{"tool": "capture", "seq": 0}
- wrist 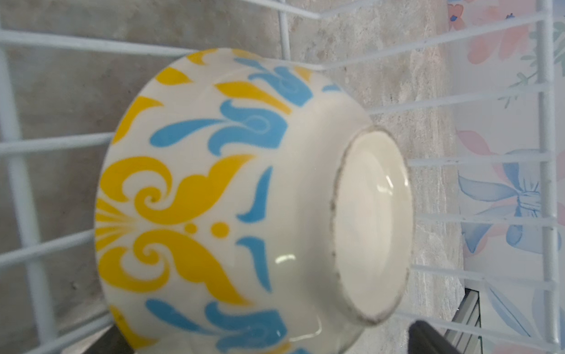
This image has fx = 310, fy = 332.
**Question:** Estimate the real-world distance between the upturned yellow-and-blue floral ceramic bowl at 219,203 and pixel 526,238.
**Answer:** 54.8 centimeters

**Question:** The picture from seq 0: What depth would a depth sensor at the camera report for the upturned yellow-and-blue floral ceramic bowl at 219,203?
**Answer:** 7.4 centimeters

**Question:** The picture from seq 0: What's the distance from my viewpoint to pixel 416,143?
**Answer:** 33.1 centimeters

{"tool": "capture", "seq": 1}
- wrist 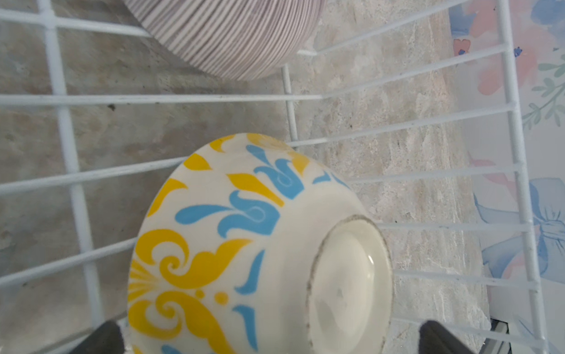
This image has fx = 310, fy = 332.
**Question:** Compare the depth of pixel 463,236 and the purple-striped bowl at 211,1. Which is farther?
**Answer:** Pixel 463,236

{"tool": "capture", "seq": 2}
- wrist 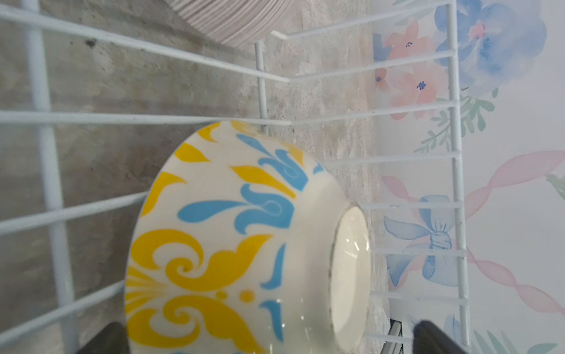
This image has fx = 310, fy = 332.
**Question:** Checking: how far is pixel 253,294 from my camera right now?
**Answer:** 9.3 centimeters

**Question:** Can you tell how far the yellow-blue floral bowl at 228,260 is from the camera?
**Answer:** 9.5 centimeters

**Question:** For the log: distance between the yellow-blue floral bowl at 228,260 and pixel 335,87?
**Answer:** 27.1 centimeters

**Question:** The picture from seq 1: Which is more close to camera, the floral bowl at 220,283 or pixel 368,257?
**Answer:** The floral bowl at 220,283

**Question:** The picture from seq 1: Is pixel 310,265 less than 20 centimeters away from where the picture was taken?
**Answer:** Yes

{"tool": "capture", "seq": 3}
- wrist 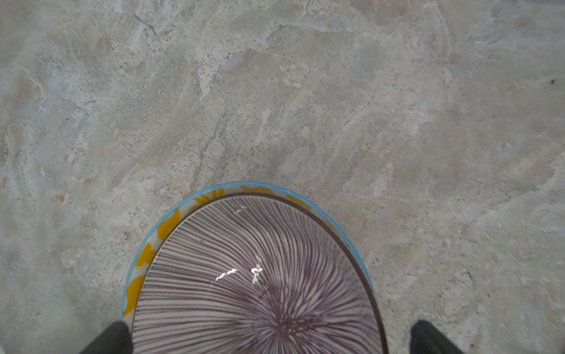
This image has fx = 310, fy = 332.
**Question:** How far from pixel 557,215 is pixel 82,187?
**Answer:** 30.6 centimeters

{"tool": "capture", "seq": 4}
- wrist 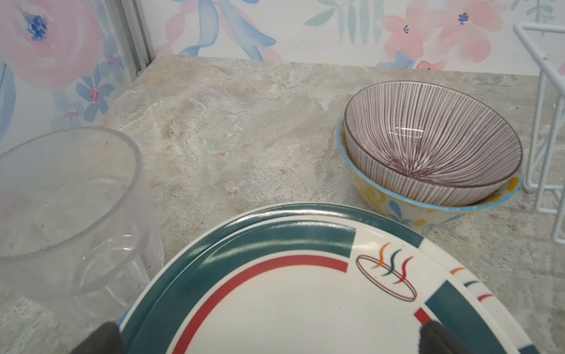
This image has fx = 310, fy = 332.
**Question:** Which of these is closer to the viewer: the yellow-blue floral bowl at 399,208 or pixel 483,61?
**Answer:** The yellow-blue floral bowl at 399,208

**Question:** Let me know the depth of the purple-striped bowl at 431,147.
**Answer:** 26.3 centimeters

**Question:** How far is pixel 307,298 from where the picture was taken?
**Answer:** 17.3 centimeters

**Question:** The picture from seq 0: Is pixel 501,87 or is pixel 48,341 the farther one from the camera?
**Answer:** Pixel 501,87

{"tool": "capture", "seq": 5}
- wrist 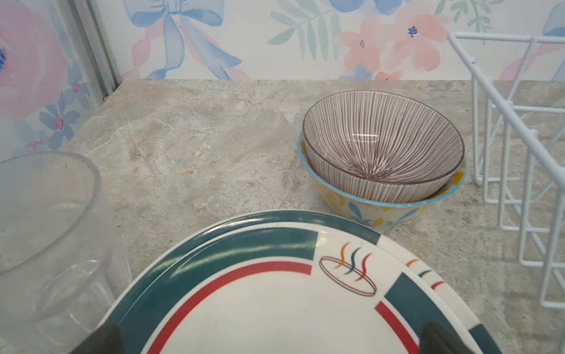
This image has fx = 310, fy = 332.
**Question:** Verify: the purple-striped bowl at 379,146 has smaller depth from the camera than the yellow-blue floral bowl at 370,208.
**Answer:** No

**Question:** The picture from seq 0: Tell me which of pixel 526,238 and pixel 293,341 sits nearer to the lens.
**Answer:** Pixel 293,341

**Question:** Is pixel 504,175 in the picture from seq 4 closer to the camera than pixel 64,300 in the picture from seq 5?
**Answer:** No

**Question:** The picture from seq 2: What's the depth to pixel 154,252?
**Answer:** 9.7 centimeters

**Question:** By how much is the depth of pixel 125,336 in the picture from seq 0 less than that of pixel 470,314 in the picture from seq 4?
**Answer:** 7.3 centimeters

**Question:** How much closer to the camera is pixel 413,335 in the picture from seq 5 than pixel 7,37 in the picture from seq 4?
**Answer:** 11.4 centimeters

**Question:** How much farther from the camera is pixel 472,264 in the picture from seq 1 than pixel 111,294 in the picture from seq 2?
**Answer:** 30.6 centimeters

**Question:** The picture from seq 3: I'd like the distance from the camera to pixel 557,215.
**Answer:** 17.5 centimeters

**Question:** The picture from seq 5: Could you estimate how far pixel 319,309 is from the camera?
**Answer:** 17.5 centimeters

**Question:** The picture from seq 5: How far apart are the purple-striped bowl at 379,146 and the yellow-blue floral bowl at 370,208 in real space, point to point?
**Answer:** 9.5 centimeters

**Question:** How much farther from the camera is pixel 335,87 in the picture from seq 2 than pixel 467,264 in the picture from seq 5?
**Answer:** 10.0 centimeters

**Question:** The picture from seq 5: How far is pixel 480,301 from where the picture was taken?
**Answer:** 20.9 centimeters

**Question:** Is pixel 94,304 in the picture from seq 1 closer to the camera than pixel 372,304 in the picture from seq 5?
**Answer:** Yes

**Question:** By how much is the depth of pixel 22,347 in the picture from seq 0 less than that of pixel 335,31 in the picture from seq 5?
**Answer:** 32.6 centimeters

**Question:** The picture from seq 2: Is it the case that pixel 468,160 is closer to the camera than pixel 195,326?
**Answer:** No

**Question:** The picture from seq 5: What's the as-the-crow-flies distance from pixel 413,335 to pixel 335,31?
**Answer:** 37.1 centimeters

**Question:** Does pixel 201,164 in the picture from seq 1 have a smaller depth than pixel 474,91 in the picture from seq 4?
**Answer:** Yes

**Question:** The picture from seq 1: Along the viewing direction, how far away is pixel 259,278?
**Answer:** 9.7 centimeters

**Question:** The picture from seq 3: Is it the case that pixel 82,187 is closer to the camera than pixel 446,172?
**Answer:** No

